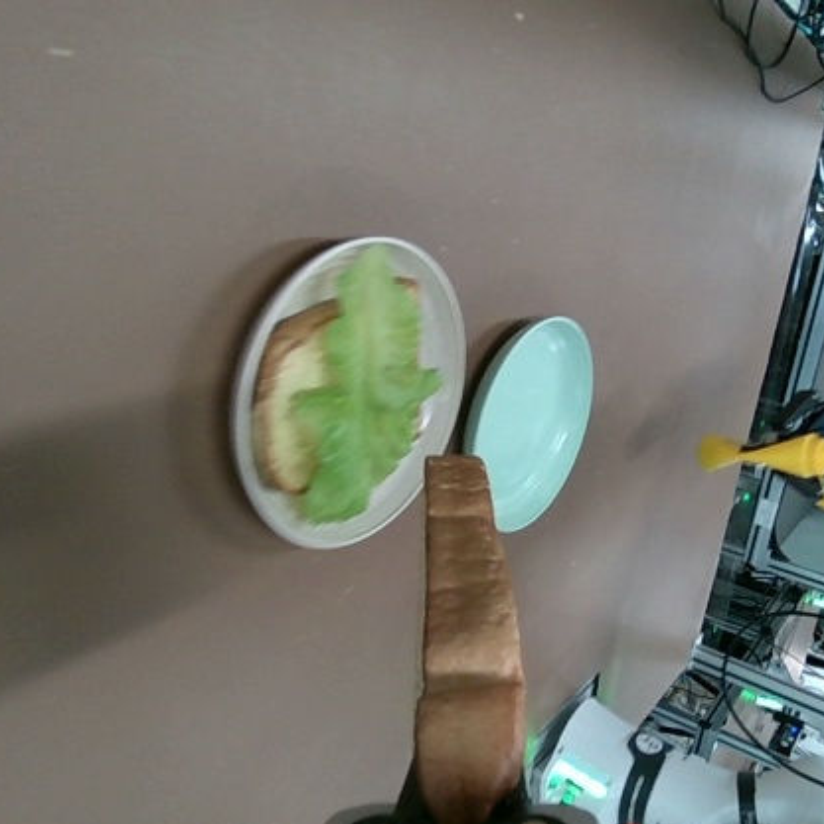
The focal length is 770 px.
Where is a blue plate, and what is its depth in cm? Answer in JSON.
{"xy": [532, 404], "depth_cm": 73.2}
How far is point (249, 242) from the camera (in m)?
0.410
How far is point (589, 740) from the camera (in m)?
1.075
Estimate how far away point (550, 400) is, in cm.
75.7
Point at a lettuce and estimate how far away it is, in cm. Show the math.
Position in the image: (364, 415)
Opposite edges: (318, 523), (404, 289)
Size in pixels = √((404 - 318)² + (523 - 289)²) = 249 px
Physical size ≈ 15.7 cm
Distance = focal length × physical size / size in pixels = 770 × 15.7 / 249 = 48.6 cm
